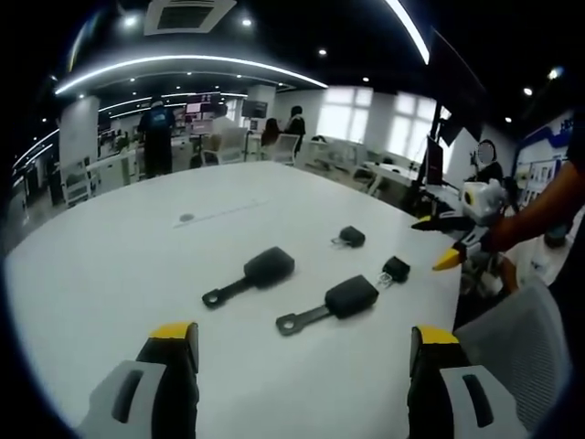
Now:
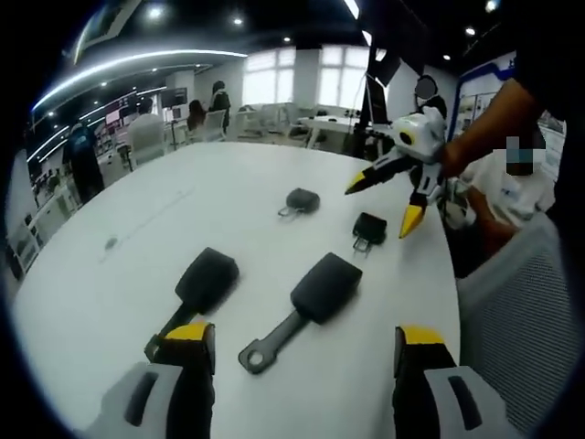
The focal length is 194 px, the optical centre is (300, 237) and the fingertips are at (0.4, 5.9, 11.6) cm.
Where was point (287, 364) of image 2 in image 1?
[309, 336]
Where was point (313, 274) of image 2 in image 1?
[344, 285]
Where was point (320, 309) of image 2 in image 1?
[342, 309]
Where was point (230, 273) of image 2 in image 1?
[289, 267]
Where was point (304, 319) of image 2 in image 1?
[329, 312]
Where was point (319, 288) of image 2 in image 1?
[346, 295]
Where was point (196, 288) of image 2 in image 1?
[261, 269]
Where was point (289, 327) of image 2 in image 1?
[317, 314]
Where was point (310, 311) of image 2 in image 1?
[335, 307]
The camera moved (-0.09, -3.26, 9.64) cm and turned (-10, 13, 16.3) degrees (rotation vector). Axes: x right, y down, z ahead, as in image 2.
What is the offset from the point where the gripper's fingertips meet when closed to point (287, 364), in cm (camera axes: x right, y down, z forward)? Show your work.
Same point in image 1: (309, 336)
Lens distortion: too large to triangulate
Estimated depth ≈ 15.6 cm
Right of the camera ≈ -1.2 cm
Down from the camera ≈ 12.0 cm
From the fingertips = (right, down, depth) − fingertips = (-1.2, 12.0, 15.6) − (0.4, 5.9, 11.6) = (-1.6, 6.1, 4.0) cm
Between the fingers? no
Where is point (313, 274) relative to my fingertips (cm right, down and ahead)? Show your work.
Same point in image 1: (344, 285)
Lens distortion: small
With the camera's turn undone = (344, 285) rotated by (10, -13, -16.3) degrees = (306, 242)
Parallax in y = 242 − 274 = -32 px
Pixels from centre = 242 − 237 = 5 px
Depth = (focal length × move down − pixels from centre × move ahead) / parallax = (194 × (-3.26) − 5 × 9.64) / (-32) = (-632.44 − 48.2) / (-32) = -680.64 / (-32) = 21.3 cm
Right of the camera = (x − centre x) × depth / focal length = (313 − 300) × 21.3 / 194 = 1.4 cm
Down from the camera = (y − centre y) × depth / focal length = (274 − 237) × 21.3 / 194 = 4.1 cm
From the fingertips = (right, down, depth) − fingertips = (1.4, 4.1, 21.3) − (0.4, 5.9, 11.6) = (1.0, -1.8, 9.7) cm
Between the fingers? no
